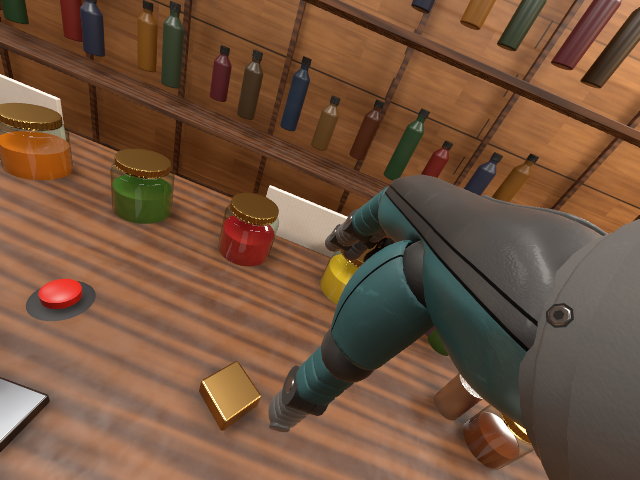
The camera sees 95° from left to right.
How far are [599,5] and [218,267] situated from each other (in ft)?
5.412

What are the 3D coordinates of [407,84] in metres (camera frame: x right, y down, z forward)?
(0.586, -1.041, 1.951)

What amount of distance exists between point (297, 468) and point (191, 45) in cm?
251.1

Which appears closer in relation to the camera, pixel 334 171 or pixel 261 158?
pixel 334 171

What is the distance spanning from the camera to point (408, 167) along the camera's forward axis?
87.57 inches

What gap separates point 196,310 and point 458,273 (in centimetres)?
72.7

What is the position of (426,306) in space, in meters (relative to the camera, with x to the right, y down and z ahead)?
(0.032, 0.020, 0.087)

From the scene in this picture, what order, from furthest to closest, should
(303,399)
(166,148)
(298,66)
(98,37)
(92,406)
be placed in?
1. (166,148)
2. (298,66)
3. (98,37)
4. (92,406)
5. (303,399)

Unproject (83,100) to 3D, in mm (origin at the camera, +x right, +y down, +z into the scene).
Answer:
(-1956, -1154, 2409)

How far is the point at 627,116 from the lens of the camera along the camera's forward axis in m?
1.831

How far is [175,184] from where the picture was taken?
1.089 metres

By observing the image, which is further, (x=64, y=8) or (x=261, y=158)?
(x=261, y=158)

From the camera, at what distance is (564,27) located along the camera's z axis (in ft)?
5.304

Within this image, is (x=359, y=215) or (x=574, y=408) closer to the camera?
(x=574, y=408)

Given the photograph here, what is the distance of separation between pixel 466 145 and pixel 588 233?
92.23 inches

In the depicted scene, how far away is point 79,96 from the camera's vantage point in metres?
2.397

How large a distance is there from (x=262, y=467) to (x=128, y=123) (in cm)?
281.4

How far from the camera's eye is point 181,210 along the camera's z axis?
0.978 m

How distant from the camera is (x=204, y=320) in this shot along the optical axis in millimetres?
683

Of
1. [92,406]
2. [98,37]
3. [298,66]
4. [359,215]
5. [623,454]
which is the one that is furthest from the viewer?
[298,66]

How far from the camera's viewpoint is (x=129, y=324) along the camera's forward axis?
61.5 cm

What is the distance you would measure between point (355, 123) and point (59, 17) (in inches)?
90.00

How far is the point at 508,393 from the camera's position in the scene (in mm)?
56
